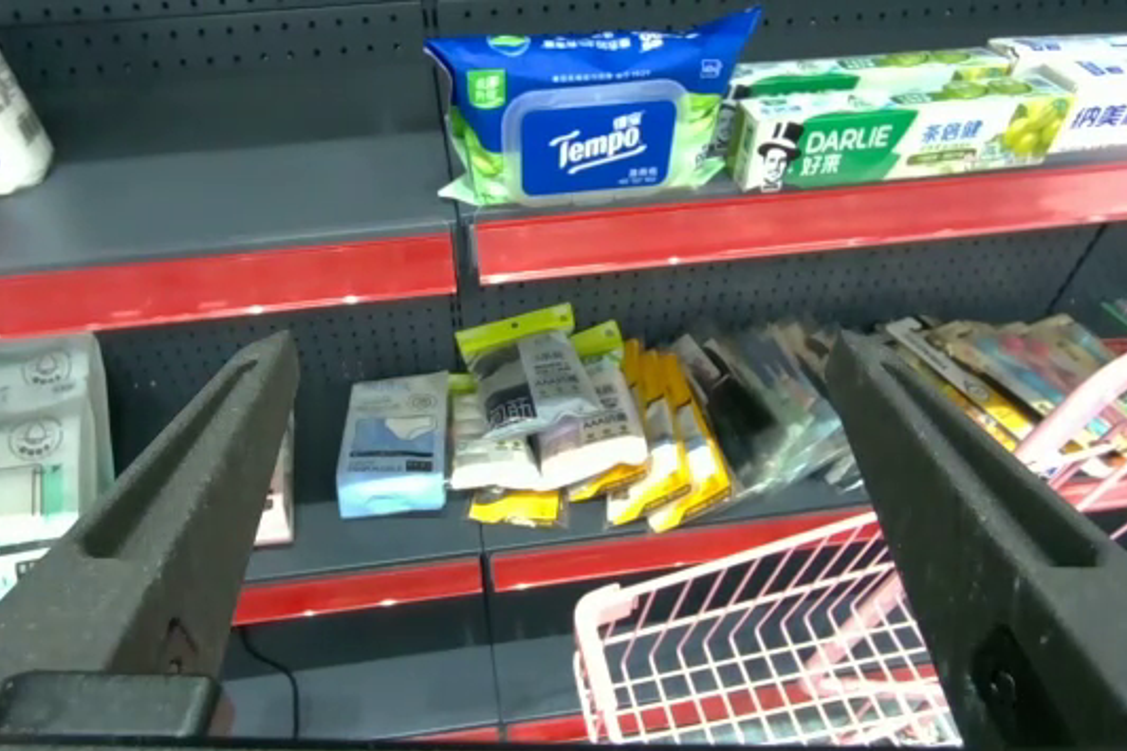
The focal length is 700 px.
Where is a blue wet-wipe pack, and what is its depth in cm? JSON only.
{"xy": [584, 108], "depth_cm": 40.8}
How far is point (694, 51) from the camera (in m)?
0.403
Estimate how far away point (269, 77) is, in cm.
64.5
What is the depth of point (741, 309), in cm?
93.2
